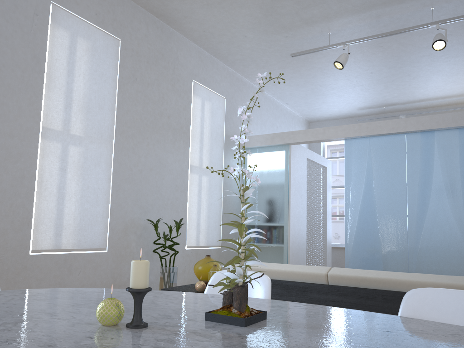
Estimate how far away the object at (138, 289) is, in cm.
91.9
